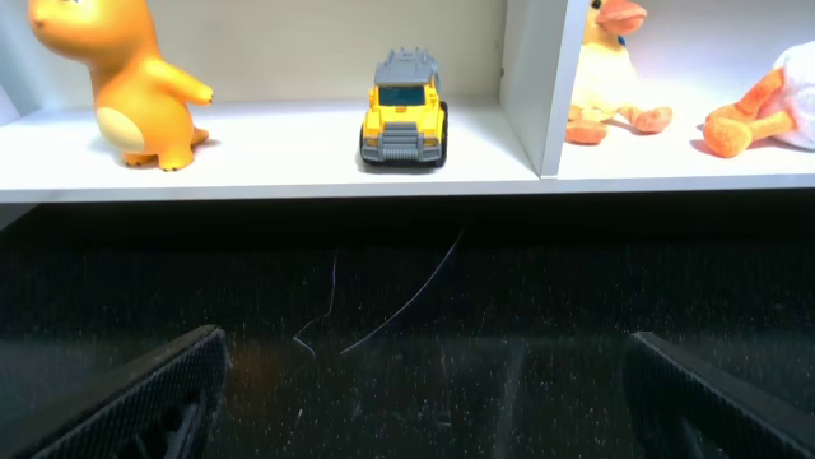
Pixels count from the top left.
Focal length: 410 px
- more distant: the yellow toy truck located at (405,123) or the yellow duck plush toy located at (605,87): The yellow duck plush toy.
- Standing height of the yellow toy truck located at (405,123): 7.0 cm.
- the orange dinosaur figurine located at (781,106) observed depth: 29.2 cm.
